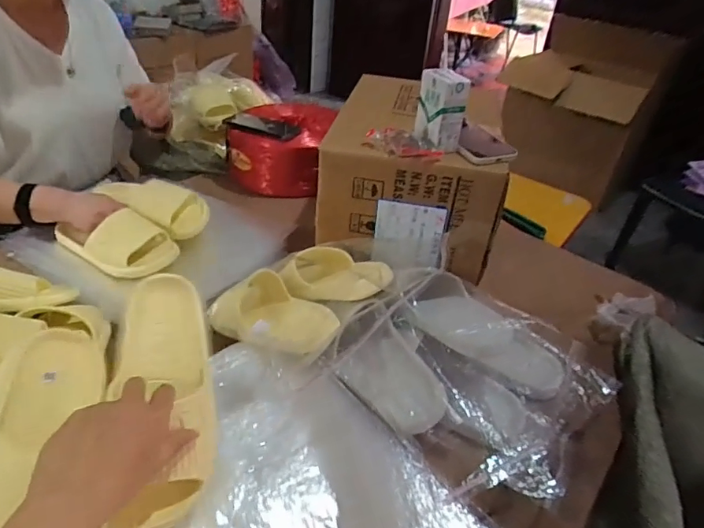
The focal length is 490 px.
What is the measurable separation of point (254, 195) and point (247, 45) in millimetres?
1416

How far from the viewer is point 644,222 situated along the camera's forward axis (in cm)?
162.6

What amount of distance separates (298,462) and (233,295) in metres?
0.244

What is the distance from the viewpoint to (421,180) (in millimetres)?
713

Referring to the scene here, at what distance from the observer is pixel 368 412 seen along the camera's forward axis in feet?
1.878

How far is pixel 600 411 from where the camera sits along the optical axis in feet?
2.053

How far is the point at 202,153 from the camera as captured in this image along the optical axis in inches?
42.83

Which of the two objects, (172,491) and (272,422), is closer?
(172,491)

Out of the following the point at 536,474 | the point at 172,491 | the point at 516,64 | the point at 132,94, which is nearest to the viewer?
the point at 172,491

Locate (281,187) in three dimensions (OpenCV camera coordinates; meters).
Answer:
(-0.151, -0.163, 1.060)

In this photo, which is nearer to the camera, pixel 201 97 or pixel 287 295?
pixel 287 295

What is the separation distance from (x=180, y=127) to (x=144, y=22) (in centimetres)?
102.3

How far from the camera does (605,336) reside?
76.4 centimetres

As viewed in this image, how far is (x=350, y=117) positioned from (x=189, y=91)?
0.577 meters

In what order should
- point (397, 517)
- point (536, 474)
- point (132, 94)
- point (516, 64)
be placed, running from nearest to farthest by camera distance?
1. point (397, 517)
2. point (536, 474)
3. point (132, 94)
4. point (516, 64)

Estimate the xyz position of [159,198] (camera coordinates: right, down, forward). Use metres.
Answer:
(-0.332, -0.113, 0.852)

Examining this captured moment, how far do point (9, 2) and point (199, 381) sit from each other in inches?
31.39

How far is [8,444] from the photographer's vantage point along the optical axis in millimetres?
383

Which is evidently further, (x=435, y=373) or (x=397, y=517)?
(x=435, y=373)

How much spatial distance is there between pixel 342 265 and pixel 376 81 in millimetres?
431

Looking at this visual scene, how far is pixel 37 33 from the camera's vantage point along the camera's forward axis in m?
0.883

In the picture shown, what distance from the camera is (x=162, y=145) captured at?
1.125 meters

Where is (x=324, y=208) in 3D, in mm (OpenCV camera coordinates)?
(-43, -86, 767)
